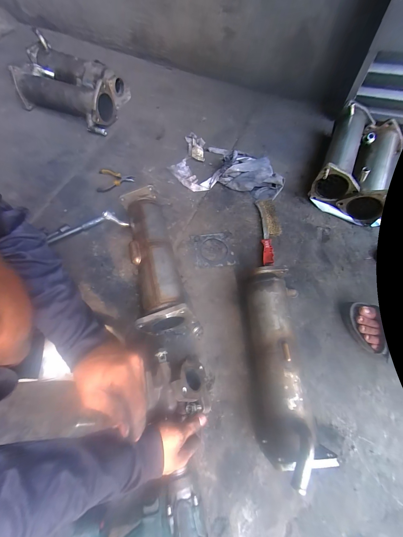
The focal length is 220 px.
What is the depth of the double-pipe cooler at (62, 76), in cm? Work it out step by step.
Opposite edges: (8, 66), (115, 121)
Physical size across the view ≈ 43.1 cm
Size in the image = √((115 - 8)² + (121 - 66)²) = 120 px
Distance from the camera = focal length × physical size / size in the image = 220 × 43.1 / 120 = 79.0 cm
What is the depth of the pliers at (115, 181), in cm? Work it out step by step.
Opposite edges: (97, 191), (134, 177)
Physical size across the view ≈ 12.4 cm
Size in the image = √((134 - 97)² + (191 - 177)²) = 40 px
Distance from the camera = focal length × physical size / size in the image = 220 × 12.4 / 40 = 68.2 cm
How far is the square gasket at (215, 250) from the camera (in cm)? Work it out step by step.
Opposite edges: (194, 251), (233, 251)
Physical size across the view ≈ 10.8 cm
Size in the image = 233 - 194 = 39 px
Distance from the camera = focal length × physical size / size in the image = 220 × 10.8 / 39 = 60.9 cm
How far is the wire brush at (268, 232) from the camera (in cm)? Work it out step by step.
Opposite edges: (265, 200), (273, 265)
Physical size across the view ≈ 18.6 cm
Size in the image = √((273 - 265)² + (265 - 200)²) = 65 px
Distance from the camera = focal length × physical size / size in the image = 220 × 18.6 / 65 = 63.0 cm
